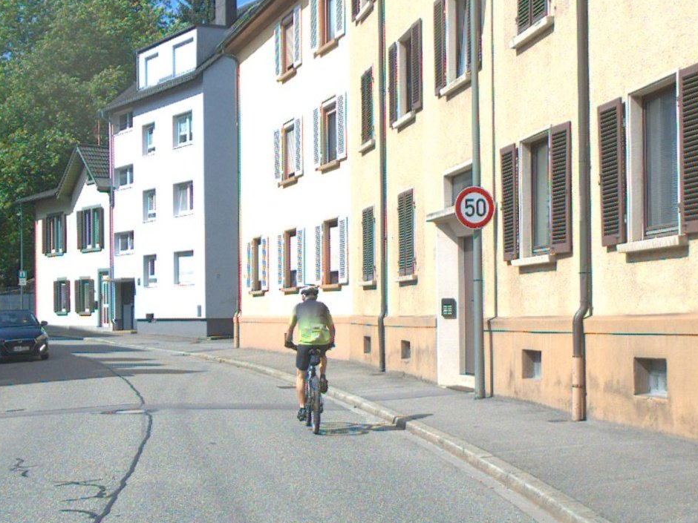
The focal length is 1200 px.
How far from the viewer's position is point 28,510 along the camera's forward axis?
29.4 feet

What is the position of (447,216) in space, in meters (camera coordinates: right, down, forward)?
(1.41, -0.62, 17.47)

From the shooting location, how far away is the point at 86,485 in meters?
10.1

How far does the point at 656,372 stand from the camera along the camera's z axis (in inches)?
505

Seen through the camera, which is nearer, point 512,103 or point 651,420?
point 651,420

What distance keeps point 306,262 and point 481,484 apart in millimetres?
21659

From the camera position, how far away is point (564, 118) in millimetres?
15048

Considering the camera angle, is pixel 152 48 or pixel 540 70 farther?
pixel 152 48

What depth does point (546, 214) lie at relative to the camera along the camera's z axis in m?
16.6

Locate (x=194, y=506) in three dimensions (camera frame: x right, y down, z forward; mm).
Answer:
(-1178, 1785, 9070)

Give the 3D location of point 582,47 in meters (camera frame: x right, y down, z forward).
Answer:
(2.70, -2.36, 14.18)

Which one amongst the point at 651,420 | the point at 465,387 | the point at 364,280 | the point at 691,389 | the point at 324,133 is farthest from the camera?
the point at 324,133

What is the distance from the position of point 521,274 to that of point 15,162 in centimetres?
5934

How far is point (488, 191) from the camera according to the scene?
17.5m

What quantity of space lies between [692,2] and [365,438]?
18.7 feet

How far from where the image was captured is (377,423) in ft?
52.5

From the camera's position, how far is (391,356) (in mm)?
24025

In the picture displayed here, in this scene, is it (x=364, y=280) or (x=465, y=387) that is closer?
(x=465, y=387)

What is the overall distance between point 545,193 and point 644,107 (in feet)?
12.2

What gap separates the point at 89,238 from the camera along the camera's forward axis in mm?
59403

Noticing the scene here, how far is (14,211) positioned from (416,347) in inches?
2176

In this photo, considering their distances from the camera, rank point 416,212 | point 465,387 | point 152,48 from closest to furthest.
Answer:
point 465,387 → point 416,212 → point 152,48

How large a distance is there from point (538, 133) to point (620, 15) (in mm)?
2629
